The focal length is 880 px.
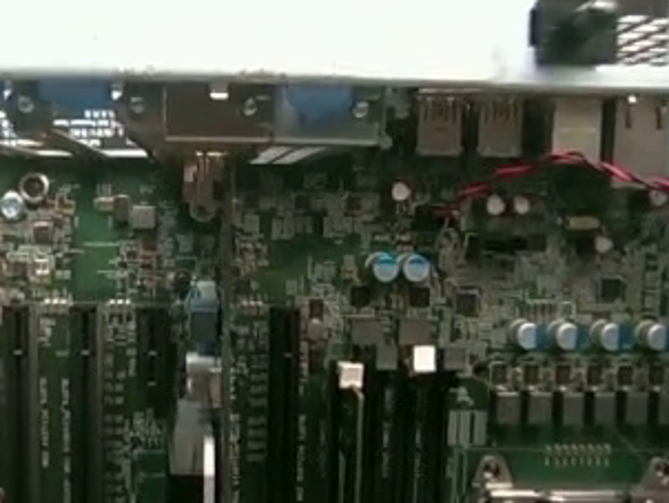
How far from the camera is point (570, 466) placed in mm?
290

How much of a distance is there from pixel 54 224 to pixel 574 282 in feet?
0.54

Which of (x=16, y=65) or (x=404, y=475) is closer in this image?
(x=16, y=65)

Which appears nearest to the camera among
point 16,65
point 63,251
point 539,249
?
point 16,65

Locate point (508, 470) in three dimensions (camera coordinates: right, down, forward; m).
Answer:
(0.055, 0.070, 0.286)

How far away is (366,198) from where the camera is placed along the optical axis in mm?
275

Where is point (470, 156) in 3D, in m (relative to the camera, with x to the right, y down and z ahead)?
(0.041, -0.029, 0.275)

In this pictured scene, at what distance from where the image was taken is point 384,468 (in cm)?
27.8

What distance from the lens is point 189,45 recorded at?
0.12 m

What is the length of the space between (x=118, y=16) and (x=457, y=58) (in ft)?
0.15

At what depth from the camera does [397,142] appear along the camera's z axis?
0.27 meters

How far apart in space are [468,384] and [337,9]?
0.18m

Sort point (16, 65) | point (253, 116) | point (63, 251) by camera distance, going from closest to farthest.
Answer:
point (16, 65), point (253, 116), point (63, 251)

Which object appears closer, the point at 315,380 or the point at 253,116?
the point at 253,116

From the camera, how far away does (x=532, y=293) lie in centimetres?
28.5

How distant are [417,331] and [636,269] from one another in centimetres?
7.3

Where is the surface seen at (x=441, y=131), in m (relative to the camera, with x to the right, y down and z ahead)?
(0.031, -0.035, 0.262)

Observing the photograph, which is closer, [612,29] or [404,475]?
[612,29]

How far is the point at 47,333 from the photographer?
0.26 m

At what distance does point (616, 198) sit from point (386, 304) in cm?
7.9

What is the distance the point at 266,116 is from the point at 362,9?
0.04 m

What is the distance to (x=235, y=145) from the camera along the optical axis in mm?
170

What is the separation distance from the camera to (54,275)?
0.26 meters
